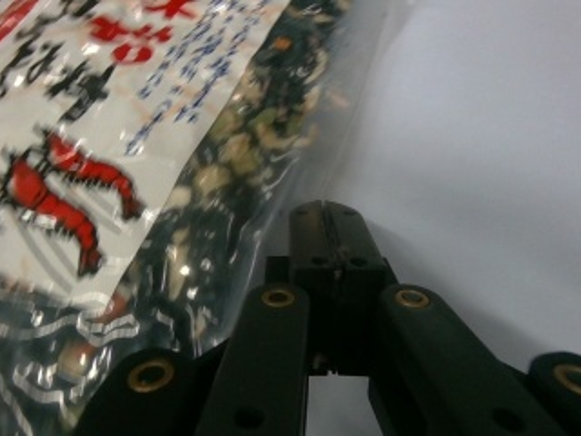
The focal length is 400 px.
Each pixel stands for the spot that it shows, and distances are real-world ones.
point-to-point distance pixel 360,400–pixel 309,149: 8 centimeters.
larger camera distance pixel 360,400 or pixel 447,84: Pixel 447,84.
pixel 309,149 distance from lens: 13 centimeters.
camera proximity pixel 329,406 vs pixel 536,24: Pixel 329,406.
